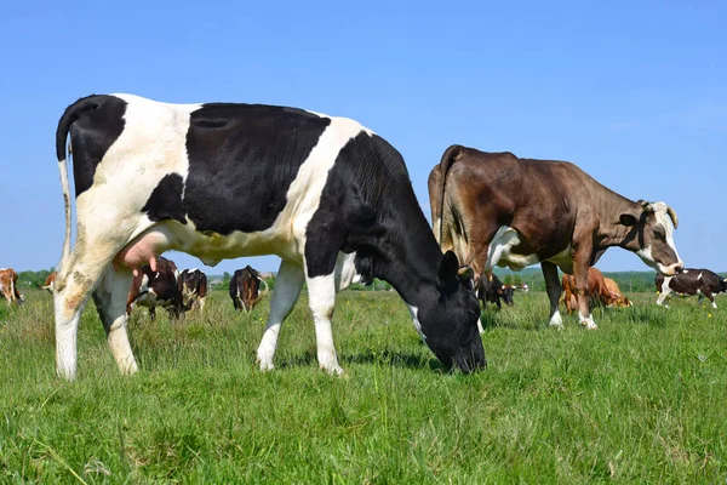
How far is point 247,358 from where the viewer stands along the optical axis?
8.48 m

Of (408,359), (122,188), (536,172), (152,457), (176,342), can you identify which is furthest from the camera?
(536,172)

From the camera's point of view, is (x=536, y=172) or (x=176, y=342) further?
(x=536, y=172)

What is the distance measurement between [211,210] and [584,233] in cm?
831

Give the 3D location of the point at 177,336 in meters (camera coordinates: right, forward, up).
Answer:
(-2.65, 10.91, -1.34)

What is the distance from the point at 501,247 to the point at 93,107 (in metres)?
7.19

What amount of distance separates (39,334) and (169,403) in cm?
634

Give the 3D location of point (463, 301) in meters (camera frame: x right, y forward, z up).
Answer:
(1.05, 8.05, -0.62)

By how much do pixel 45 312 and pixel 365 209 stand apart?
7.84 metres

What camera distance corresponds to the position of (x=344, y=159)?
7.76m

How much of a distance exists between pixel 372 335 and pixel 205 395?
5.05 m

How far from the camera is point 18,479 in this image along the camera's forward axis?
13.0ft

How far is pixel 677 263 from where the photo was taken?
1417cm

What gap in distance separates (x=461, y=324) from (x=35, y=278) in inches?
2821

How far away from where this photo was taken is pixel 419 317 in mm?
8047

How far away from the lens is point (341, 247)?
7797 mm

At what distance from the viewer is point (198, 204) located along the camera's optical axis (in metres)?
7.25

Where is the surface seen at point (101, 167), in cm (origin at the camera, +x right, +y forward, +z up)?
(-248, 723, 70)

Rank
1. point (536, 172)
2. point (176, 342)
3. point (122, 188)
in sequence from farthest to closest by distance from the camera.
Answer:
1. point (536, 172)
2. point (176, 342)
3. point (122, 188)

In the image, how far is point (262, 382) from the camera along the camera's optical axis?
21.8ft

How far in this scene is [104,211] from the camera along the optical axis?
7180 millimetres

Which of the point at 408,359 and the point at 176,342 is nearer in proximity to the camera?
the point at 408,359

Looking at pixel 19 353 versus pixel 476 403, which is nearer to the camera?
pixel 476 403
